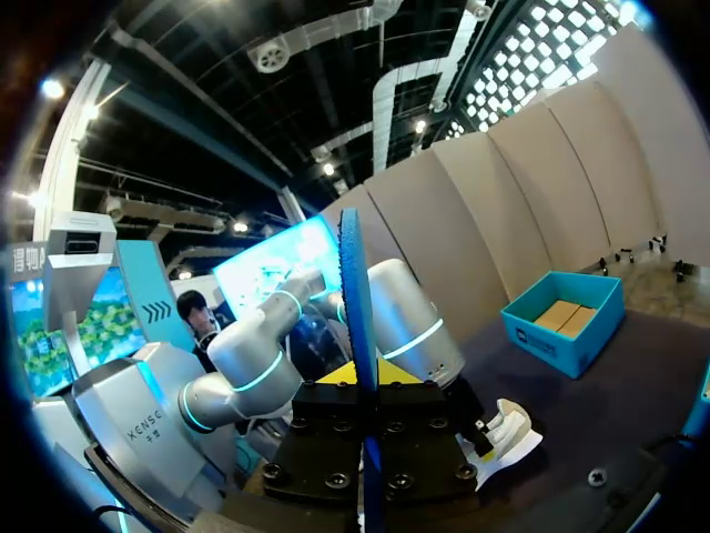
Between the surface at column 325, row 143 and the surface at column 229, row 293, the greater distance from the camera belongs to the surface at column 325, row 143.
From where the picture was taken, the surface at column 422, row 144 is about 6.10 meters away.
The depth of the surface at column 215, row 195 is 4.58 meters.
